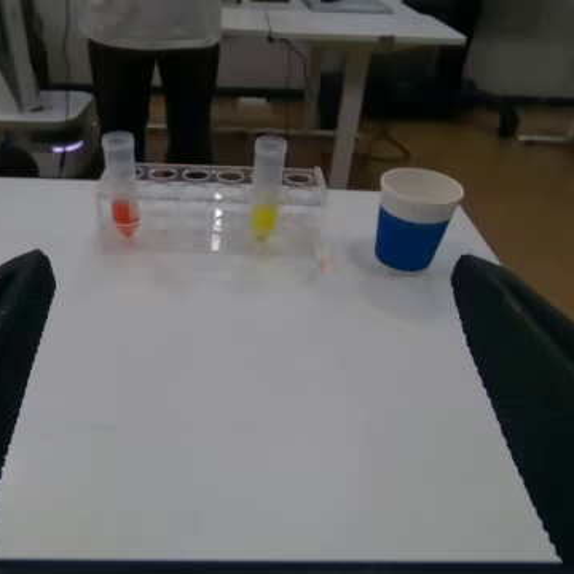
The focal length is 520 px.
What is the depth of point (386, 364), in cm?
43.9
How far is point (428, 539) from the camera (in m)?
0.318
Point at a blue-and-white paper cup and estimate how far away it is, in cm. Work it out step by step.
Pixel: (421, 193)
Edges: (415, 272), (424, 169)
Apparent span = sqrt((424 - 415)**2 + (272 - 169)**2) = 103 px
True span ~ 10.5 cm
Depth = focal length * true span / apparent span = 520 * 10.5 / 103 = 53.0 cm
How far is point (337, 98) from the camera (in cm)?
286.0
